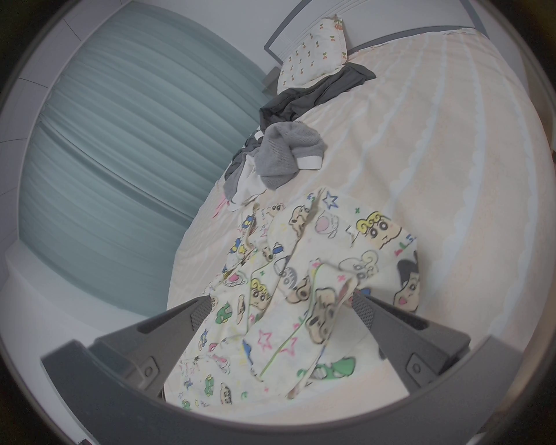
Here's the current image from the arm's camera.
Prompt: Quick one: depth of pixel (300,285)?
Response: Approx. 6.7 in

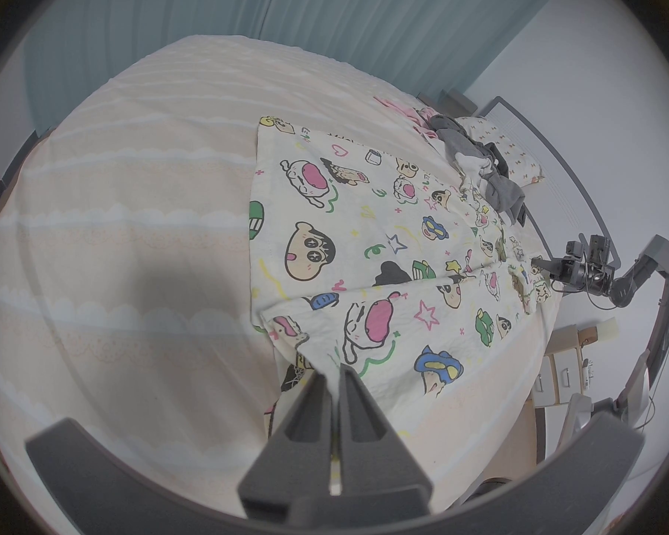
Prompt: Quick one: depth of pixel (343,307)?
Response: Approx. 4.6 in

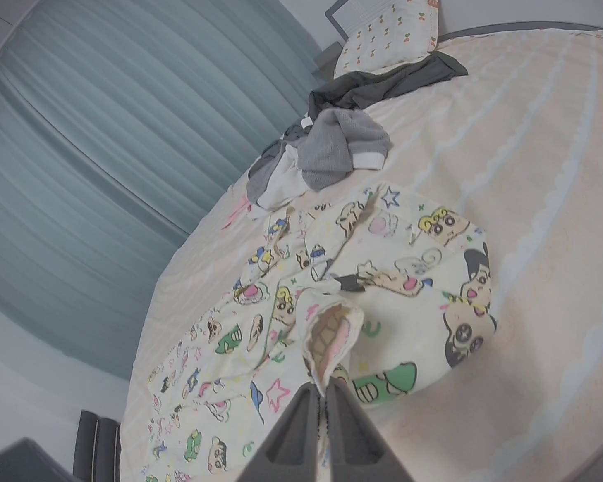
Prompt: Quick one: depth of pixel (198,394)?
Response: Approx. 9.6 in

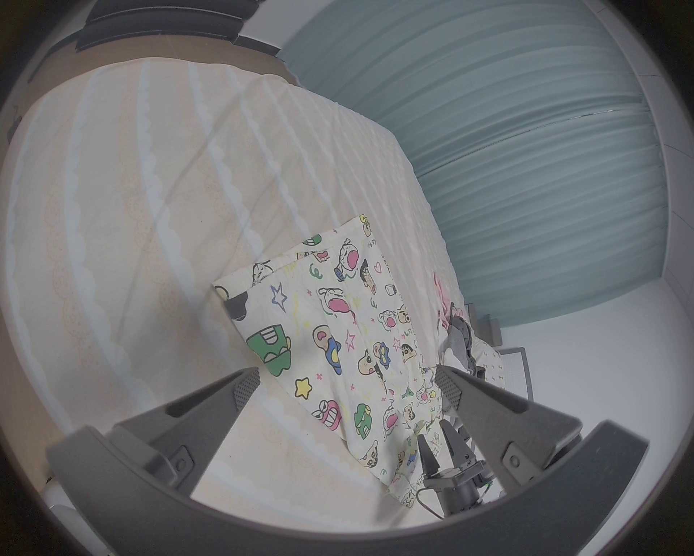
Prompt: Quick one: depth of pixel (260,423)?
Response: Approx. 5.3 in

